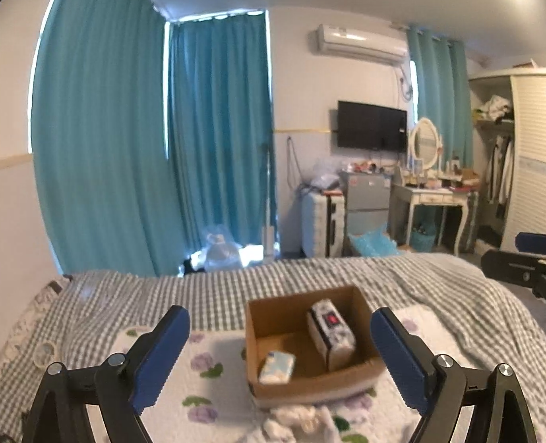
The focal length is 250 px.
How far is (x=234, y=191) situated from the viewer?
215.6 cm

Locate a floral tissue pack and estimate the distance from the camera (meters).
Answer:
(332, 333), 0.369 meters

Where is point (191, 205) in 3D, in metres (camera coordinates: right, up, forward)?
(-0.734, 0.154, 2.128)

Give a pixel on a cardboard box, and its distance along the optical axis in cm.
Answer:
(312, 386), 26.1 cm

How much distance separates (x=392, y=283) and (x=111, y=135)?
1393mm

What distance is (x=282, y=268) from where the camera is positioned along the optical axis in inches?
27.87

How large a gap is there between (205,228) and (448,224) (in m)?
2.41

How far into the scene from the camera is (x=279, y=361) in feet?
1.20

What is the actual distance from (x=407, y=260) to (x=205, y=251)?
1356 millimetres

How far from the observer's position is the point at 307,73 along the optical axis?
72.16 inches

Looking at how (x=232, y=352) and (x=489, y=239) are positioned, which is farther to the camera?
(x=489, y=239)

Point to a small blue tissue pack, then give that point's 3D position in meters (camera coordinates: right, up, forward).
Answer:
[277, 366], at (0.006, -0.240, 0.353)

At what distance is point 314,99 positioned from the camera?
190.5 cm

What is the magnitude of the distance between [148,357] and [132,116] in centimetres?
156.6

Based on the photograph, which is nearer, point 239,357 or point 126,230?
point 239,357

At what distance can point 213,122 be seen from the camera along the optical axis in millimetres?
1920

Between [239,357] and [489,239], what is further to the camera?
[489,239]

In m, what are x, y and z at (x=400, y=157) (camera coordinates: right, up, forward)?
(1.196, 0.633, 2.044)

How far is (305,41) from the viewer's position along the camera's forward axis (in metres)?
1.74

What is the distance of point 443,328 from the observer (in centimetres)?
39.5
